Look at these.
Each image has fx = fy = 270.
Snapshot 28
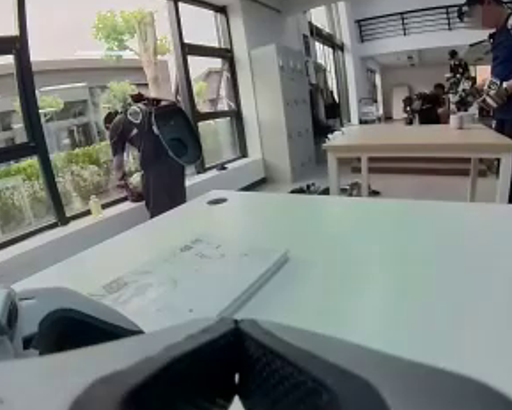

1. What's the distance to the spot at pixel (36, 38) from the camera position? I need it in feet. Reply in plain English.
Close to 5.0 ft.
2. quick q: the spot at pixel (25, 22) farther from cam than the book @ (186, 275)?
yes
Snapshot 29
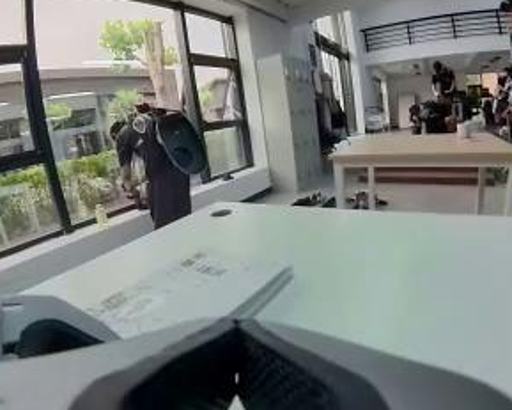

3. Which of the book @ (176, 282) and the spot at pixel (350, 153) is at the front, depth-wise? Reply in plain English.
That would be the book @ (176, 282).
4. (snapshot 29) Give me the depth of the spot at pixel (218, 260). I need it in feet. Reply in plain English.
It's 1.4 ft away.
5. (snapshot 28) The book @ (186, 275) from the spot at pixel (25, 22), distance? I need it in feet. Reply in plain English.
Roughly 8.1 ft.
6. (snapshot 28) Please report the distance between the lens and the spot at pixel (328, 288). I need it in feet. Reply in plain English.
1.1 ft.
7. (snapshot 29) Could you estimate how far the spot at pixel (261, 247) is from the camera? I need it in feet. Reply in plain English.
I'd estimate 1.6 ft.
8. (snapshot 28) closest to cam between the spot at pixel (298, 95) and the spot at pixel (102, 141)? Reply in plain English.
Pretty sure it's the spot at pixel (102, 141).
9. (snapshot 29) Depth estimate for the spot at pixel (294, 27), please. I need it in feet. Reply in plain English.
The camera is 13.2 ft from the spot at pixel (294, 27).
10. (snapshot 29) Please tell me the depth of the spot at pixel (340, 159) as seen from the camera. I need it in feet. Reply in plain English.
Somewhere near 4.8 ft.
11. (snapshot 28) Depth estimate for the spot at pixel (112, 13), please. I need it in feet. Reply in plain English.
Approximately 6.6 ft.
